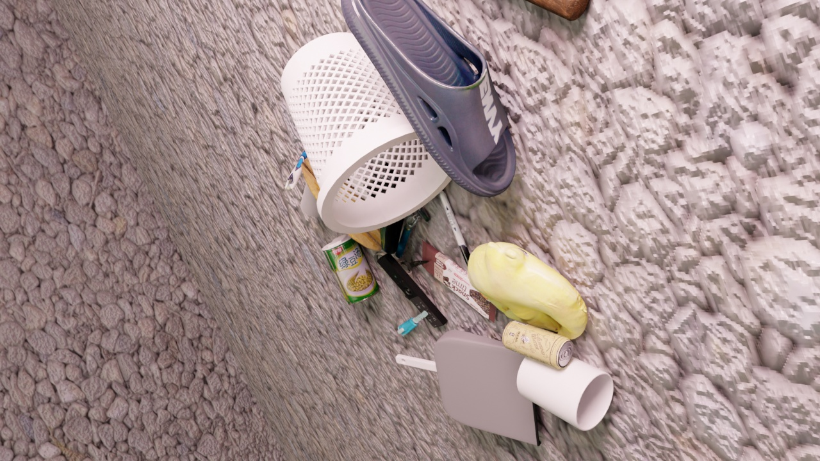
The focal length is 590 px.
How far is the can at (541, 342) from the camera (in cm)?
71.8
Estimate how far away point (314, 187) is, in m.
0.94
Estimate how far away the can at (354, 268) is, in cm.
109.4
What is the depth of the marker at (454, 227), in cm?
81.8
